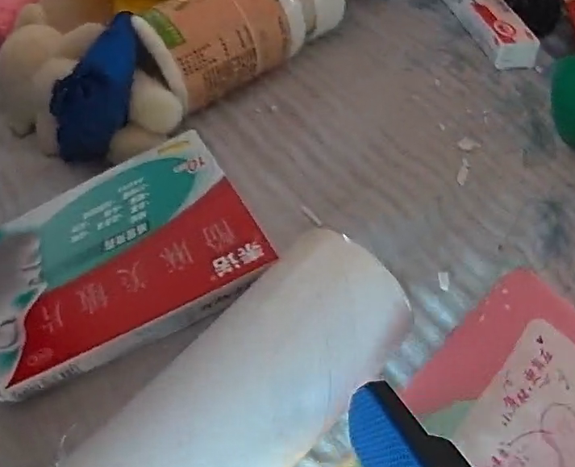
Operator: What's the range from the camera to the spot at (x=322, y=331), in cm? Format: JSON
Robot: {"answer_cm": 12.3}
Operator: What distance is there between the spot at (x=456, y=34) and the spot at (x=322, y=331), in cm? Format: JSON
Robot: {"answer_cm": 21.1}
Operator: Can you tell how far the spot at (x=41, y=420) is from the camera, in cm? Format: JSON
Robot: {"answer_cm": 14.5}
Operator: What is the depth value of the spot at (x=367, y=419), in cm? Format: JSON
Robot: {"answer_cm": 10.8}
